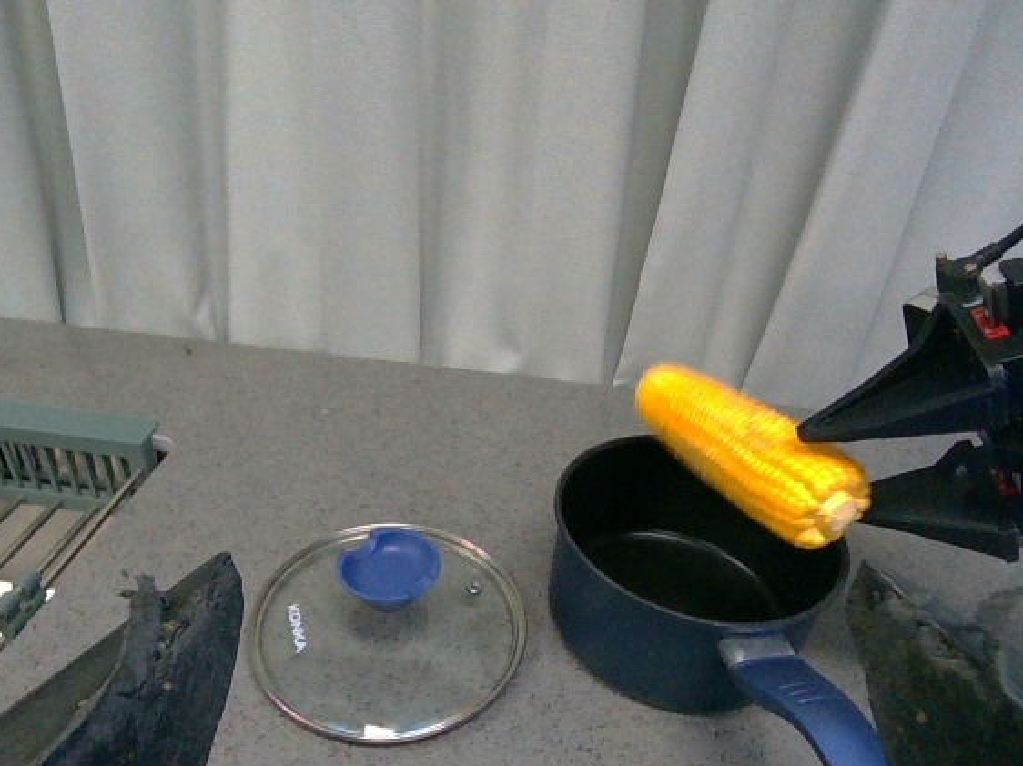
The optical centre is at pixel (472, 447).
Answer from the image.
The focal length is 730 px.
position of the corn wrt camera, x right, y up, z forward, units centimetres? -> (14.5, -1.8, 31.6)
